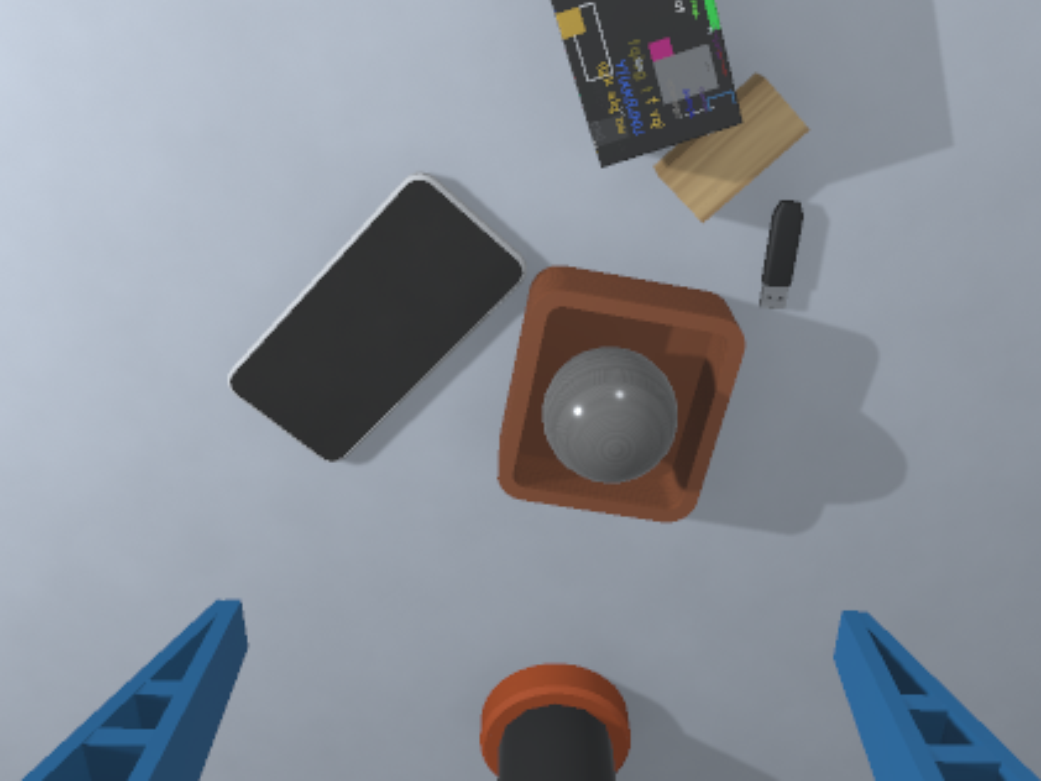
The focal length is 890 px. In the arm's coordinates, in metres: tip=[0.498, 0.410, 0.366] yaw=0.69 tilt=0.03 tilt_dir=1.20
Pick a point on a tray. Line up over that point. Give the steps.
Tray: pixel (673, 349)
Going straight down, the gripper lands at: (530, 173)
Gap right in the picture ≈ 0.073 m
Gap up in the picture ≈ -0.090 m
Picture right, in the arm's axes = (cos(yaw), sin(yaw)) = (cos(0.69), sin(0.69)) = (0.771, 0.637)
Picture up, in the arm's axes = (-sin(yaw), cos(yaw)) = (-0.637, 0.771)
Move = gap right × picture right + gap up × picture up = 0.073 × (0.771, 0.637) + (-0.090) × (-0.637, 0.771) = (0.114, -0.023) m
Target = tip + move = (0.498, 0.410) + (0.114, -0.023) = (0.612, 0.387) m
Length of the move = √(0.114² + (-0.023)²) = 0.116 m
Already lined up (within 0.02 m)? 0.116 ≥ 0.02, so no
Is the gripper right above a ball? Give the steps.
Ball: pixel (609, 413)
Going straight down, the gripper lands at: (530, 173)
Gap right in the picture ≈ 0.035 m
Gap up in the picture ≈ -0.093 m
Picture right, in the arm's axes = (cos(yaw), sin(yaw)) = (cos(0.69), sin(0.69)) = (0.771, 0.637)
Picture up, in the arm's axes = (-sin(yaw), cos(yaw)) = (-0.637, 0.771)
Move = gap right × picture right + gap up × picture up = 0.035 × (0.771, 0.637) + (-0.093) × (-0.637, 0.771) = (0.086, -0.049) m
Target = tip + move = (0.498, 0.410) + (0.086, -0.049) = (0.584, 0.361) m
Length of the move = √(0.086² + (-0.049)²) = 0.099 m
Lined up (within 0.02 m)? 0.099 ≥ 0.02, so no
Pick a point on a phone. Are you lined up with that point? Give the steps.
Phone: pixel (379, 320)
Going straight down, the gripper lands at: (530, 173)
Gap right in the picture ≈ -0.073 m
Gap up in the picture ≈ -0.072 m
Picture right, in the arm's axes = (cos(yaw), sin(yaw)) = (cos(0.69), sin(0.69)) = (0.771, 0.637)
Picture up, in the arm's axes = (-sin(yaw), cos(yaw)) = (-0.637, 0.771)
Move = gap right × picture right + gap up × picture up = -0.073 × (0.771, 0.637) + (-0.072) × (-0.637, 0.771) = (-0.010, -0.102) m
Target = tip + move = (0.498, 0.410) + (-0.010, -0.102) = (0.488, 0.308) m
Length of the move = √((-0.010)² + (-0.102)²) = 0.102 m
Lined up (within 0.02 m)? 0.102 ≥ 0.02, so no
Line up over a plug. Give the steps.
Plug: pixel (780, 253)
Going straight down, the gripper lands at: (530, 173)
Gap right in the picture ≈ 0.118 m
Gap up in the picture ≈ -0.036 m
Picture right, in the arm's axes = (cos(yaw), sin(yaw)) = (cos(0.69), sin(0.69)) = (0.771, 0.637)
Picture up, in the arm's axes = (-sin(yaw), cos(yaw)) = (-0.637, 0.771)
Move = gap right × picture right + gap up × picture up = 0.118 × (0.771, 0.637) + (-0.036) × (-0.637, 0.771) = (0.114, 0.047) m
Target = tip + move = (0.498, 0.410) + (0.114, 0.047) = (0.612, 0.457) m
Length of the move = √(0.114² + 0.047²) = 0.123 m
Already lined up (within 0.02 m)? 0.123 ≥ 0.02, so no
